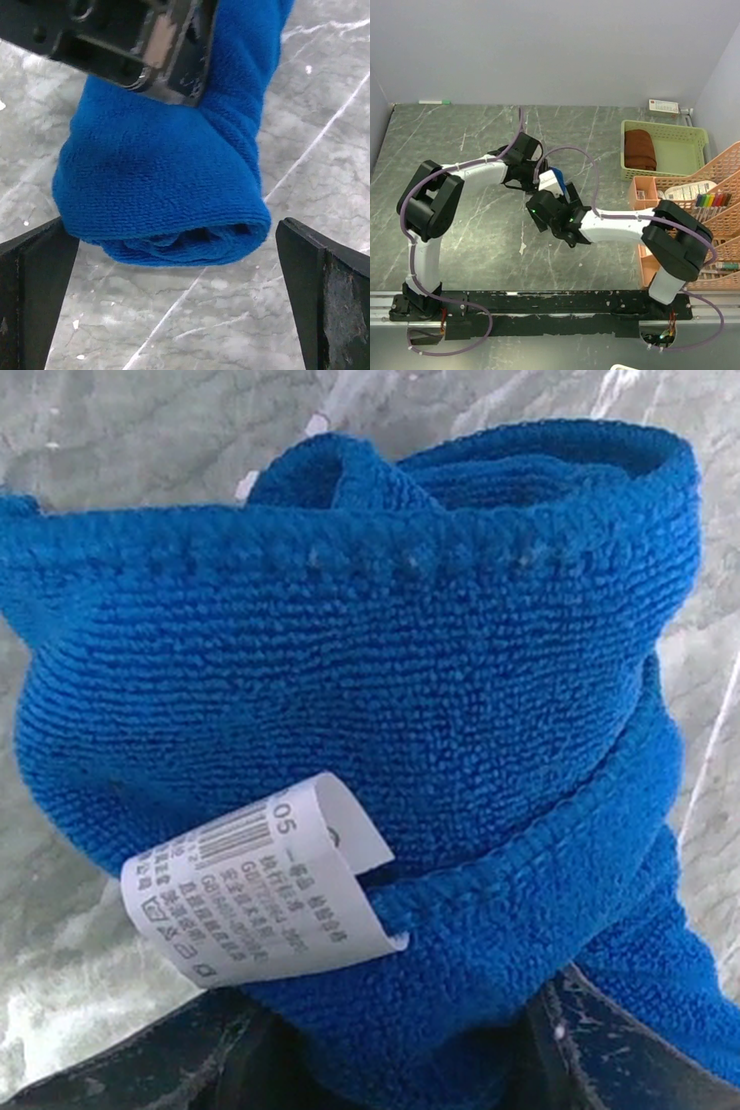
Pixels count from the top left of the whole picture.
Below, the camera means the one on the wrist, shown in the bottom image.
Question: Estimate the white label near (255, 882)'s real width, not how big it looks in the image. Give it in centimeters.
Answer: approximately 2.9 cm

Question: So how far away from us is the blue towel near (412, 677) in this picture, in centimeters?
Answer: approximately 8.9 cm

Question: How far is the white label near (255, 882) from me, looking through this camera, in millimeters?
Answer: approximately 95 mm

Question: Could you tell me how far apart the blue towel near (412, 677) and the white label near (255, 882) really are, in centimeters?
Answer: approximately 2.8 cm

